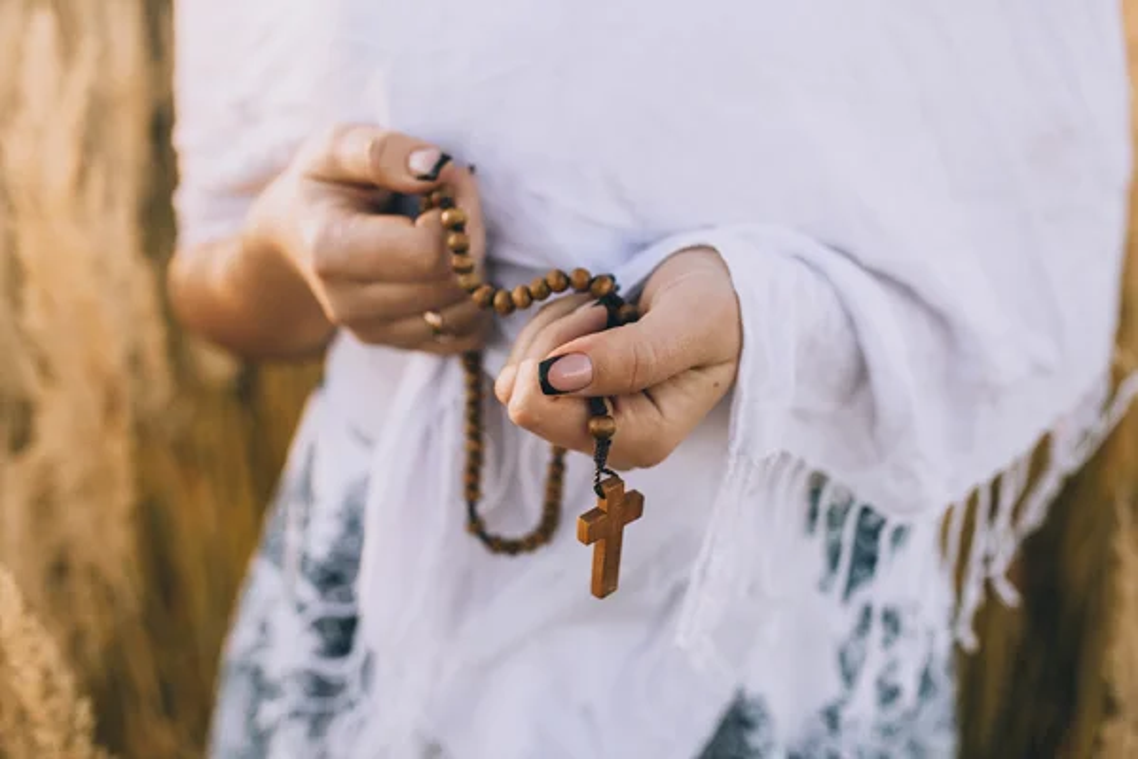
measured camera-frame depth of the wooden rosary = 54.0 centimeters.
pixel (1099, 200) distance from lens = 72.7 centimeters.
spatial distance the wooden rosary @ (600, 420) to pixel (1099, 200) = 32.6 centimeters.
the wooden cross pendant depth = 57.4 centimeters.
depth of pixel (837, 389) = 64.7 centimeters.
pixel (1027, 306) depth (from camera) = 70.5 centimeters.
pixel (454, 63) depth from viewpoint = 62.4 centimeters.
